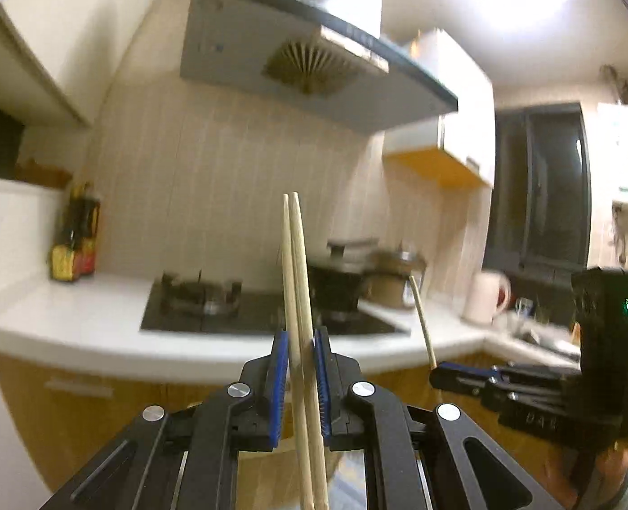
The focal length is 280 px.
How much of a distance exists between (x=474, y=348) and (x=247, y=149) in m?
1.125

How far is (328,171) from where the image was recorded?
114.8 cm

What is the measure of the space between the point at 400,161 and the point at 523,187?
0.900 m

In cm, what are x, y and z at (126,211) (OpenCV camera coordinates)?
(-64.9, -16.0, 79.5)

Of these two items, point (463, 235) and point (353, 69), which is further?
point (463, 235)

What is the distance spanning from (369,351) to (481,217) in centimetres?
128.8

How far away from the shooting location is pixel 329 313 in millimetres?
844

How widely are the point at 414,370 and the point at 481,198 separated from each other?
47.15 inches

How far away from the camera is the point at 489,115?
3.810 feet

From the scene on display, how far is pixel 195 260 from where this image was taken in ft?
3.087

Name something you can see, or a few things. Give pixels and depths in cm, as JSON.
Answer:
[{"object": "countertop", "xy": [78, 322], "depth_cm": 37.4}, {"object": "gas stove", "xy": [258, 306], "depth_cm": 79.2}]

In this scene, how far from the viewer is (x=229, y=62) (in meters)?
0.750

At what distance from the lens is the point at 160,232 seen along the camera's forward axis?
86.7 cm

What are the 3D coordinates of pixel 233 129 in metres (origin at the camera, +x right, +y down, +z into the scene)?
(-0.299, -0.476, 0.935)

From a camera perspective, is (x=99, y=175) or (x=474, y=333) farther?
(x=474, y=333)

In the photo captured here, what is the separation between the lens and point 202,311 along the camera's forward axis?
2.064 ft

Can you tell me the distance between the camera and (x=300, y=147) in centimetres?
107.3

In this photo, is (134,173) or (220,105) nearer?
(134,173)
